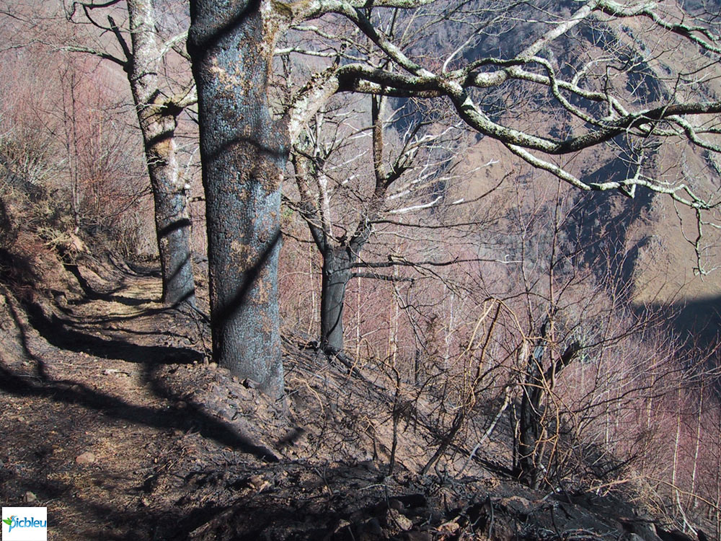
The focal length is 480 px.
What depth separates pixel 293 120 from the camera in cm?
391

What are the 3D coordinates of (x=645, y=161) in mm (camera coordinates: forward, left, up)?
(4703, -2770, 1061)

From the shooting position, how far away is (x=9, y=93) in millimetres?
12617

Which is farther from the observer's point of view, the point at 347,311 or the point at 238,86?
the point at 347,311

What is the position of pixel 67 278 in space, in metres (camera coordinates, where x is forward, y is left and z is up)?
(7.38, 4.47, -0.12)

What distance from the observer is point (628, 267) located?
3112cm

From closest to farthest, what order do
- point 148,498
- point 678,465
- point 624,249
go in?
1. point 148,498
2. point 624,249
3. point 678,465

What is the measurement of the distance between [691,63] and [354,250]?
463cm

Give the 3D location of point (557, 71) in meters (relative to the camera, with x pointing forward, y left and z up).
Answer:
(4.47, -1.82, 1.84)

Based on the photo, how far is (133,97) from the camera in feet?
21.0

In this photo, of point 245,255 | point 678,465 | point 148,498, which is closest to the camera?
point 148,498

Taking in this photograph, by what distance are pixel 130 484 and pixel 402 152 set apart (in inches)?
203

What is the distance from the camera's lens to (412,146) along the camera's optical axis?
7180 mm

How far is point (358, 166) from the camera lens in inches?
295

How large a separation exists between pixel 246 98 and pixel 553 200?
4451mm

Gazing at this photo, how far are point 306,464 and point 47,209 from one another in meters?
7.79

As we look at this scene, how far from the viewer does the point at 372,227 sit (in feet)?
24.7

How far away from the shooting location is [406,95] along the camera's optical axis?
179 inches

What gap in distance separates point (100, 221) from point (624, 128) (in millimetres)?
8514

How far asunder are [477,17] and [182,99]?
15.1ft

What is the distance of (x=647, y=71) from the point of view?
5.66 meters

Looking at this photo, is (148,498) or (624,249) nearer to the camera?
(148,498)

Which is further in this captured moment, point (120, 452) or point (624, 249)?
point (624, 249)
